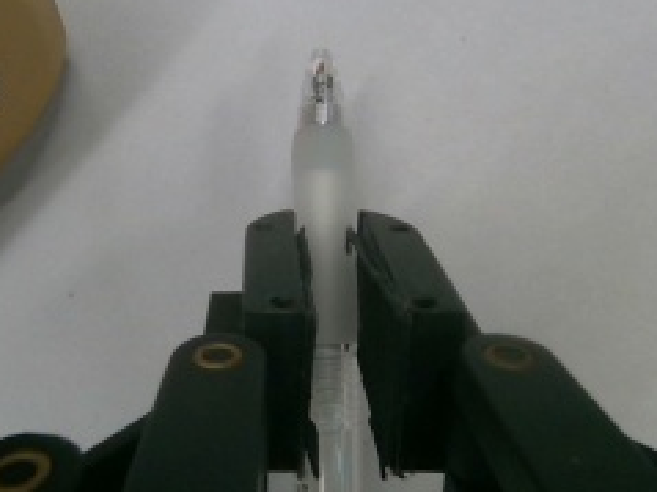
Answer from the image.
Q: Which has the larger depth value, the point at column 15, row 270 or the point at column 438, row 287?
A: the point at column 15, row 270
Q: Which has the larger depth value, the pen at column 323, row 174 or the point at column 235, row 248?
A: the point at column 235, row 248
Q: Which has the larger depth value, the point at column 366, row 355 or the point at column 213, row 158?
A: the point at column 213, row 158
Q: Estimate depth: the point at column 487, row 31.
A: 15.0 centimeters
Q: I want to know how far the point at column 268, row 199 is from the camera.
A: 13.5 centimeters
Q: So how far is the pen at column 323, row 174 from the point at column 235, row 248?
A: 4.1 centimeters
